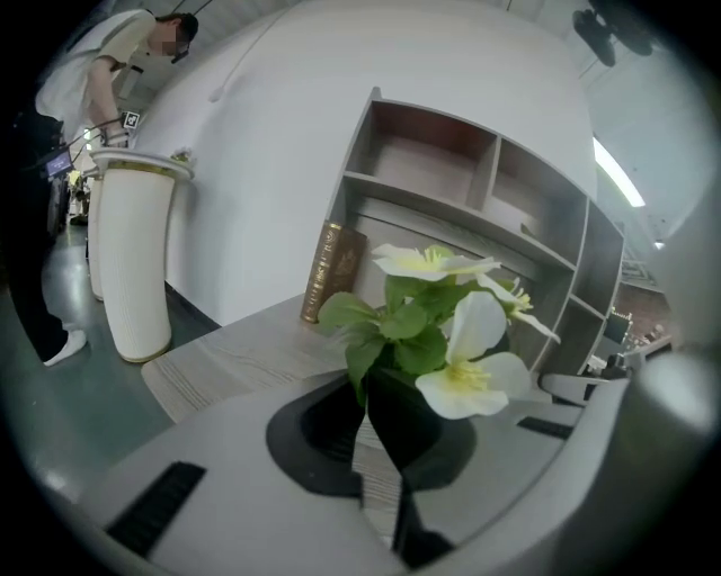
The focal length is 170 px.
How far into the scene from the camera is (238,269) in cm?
59.2

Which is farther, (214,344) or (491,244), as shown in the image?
(491,244)

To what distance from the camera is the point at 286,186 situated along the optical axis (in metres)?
0.494

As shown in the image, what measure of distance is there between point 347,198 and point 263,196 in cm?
35.7

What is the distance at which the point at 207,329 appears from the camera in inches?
27.98

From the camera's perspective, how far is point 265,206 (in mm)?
521

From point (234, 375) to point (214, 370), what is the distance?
0.029 m

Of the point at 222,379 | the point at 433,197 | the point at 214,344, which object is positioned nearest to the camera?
the point at 222,379

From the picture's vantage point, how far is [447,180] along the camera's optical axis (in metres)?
0.400

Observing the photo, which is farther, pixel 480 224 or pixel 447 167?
pixel 447 167

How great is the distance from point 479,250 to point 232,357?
580 mm

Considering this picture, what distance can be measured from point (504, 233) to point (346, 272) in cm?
38.1

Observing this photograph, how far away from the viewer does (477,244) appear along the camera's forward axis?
401 mm

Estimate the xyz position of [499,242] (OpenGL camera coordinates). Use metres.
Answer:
(0.368, 0.121, -0.378)

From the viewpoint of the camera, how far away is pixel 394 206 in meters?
0.424

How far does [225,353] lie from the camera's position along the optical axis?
0.201 metres

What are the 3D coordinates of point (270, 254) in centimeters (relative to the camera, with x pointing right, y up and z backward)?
(-32.1, 11.3, -54.8)
